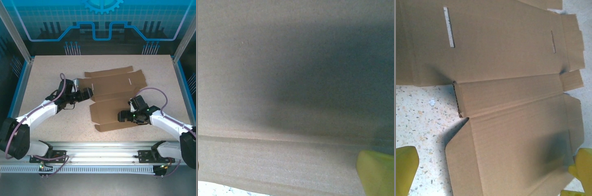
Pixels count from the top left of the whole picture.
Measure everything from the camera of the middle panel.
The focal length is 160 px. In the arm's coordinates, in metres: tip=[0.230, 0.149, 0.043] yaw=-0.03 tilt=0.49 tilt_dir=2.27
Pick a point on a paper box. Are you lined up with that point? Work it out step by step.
Paper box: pixel (273, 81)
Going straight down, the gripper lands at: (290, 140)
Offset right in the image ≈ -0.013 m
Offset up in the image ≈ 0.045 m
Image right, in the arm's axes = (cos(yaw), sin(yaw)) = (cos(-0.03), sin(-0.03)) = (1.000, -0.030)
Image up, in the arm's axes = (-sin(yaw), cos(yaw)) = (0.030, 1.000)
Move = offset right * image right + offset up * image up = -0.013 * (1.000, -0.030) + 0.045 * (0.030, 1.000) = (-0.012, 0.045) m
Target = tip + move = (0.230, 0.149) + (-0.012, 0.045) = (0.218, 0.194) m
Length of the move = sqrt((-0.012)^2 + 0.045^2) = 0.047 m
Lined up (within 0.02 m)? 0.047 >= 0.02, so no
